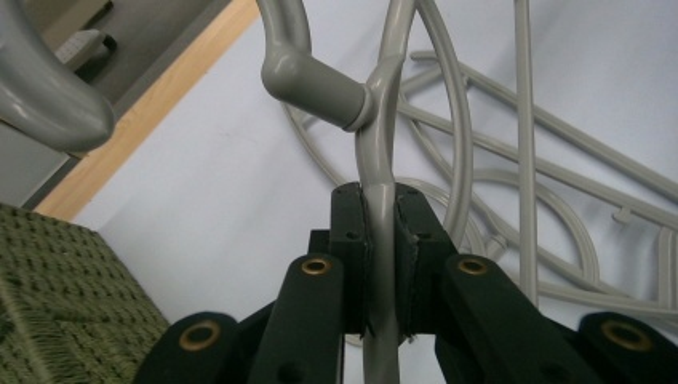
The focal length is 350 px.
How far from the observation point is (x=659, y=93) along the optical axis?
26.7 centimetres

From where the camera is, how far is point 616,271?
22.9cm

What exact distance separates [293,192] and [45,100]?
243 millimetres

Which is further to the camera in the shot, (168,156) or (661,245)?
(168,156)

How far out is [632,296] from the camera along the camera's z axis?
220 mm

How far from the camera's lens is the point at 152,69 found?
1436 mm

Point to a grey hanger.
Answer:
[381,160]

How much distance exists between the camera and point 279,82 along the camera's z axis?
3.02 inches

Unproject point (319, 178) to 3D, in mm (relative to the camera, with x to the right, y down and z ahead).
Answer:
(-19, -13, 320)

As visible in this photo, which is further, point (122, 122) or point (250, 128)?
point (122, 122)

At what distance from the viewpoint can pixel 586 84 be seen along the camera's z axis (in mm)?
286

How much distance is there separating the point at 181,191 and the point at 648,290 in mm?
391

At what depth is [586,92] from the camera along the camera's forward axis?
0.284 m

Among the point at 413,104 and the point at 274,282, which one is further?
the point at 413,104

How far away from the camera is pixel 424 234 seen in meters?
0.082

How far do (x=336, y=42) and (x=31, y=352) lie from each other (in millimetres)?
359

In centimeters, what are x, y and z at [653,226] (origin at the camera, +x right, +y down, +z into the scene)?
(21.3, 2.3, 23.4)

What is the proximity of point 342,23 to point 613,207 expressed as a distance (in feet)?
1.035
